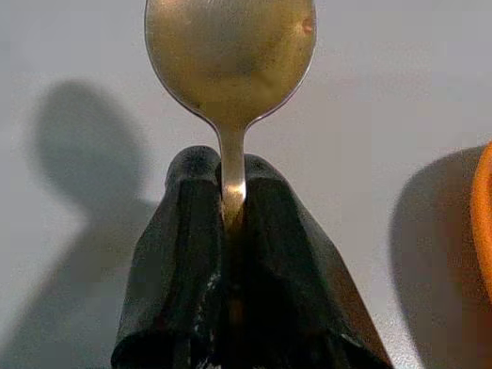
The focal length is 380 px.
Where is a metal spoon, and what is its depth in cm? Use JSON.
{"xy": [230, 16], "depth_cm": 10.0}
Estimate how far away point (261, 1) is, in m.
0.100
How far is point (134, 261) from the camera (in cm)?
6.5
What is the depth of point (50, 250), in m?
0.108
